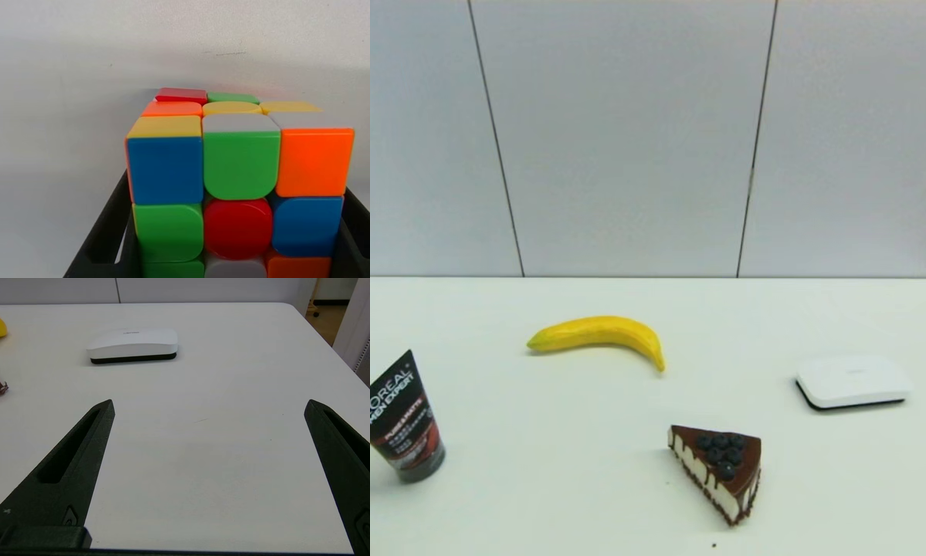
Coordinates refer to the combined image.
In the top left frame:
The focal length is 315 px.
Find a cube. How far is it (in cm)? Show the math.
Position in the image: (237, 203)
Endpoints: (204, 230), (272, 229)
Apparent size = sqrt((272 - 204)^2 + (230 - 229)^2) = 68 px
Physical size ≈ 2.0 cm
Depth = focal length * physical size / apparent size = 315 * 2.0 / 68 = 9.3 cm
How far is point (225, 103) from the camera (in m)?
0.112
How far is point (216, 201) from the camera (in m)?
0.089
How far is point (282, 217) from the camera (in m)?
0.090
